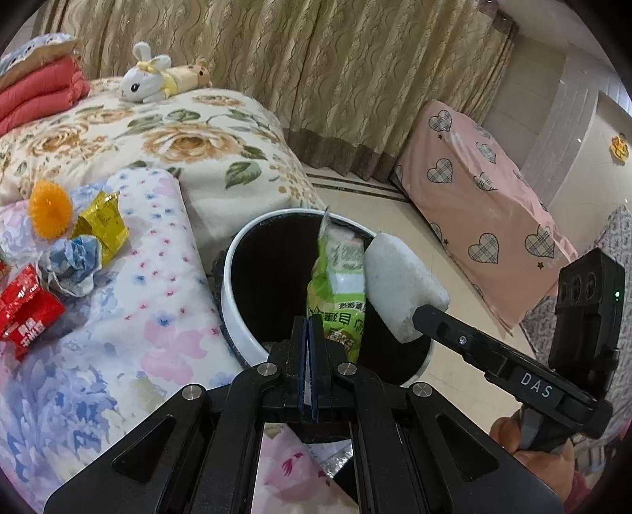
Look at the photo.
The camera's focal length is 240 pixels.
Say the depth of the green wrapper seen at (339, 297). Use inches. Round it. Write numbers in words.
Six inches
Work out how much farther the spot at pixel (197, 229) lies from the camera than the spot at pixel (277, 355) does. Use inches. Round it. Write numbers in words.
Eleven inches
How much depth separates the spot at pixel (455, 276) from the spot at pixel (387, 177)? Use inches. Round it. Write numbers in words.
Twenty-two inches
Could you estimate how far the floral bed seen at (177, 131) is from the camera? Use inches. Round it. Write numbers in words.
Fourteen inches
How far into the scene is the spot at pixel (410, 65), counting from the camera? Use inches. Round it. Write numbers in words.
Forty-three inches
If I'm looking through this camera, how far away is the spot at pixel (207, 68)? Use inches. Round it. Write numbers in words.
Twenty-five inches
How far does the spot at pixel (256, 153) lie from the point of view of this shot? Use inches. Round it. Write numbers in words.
Sixteen inches
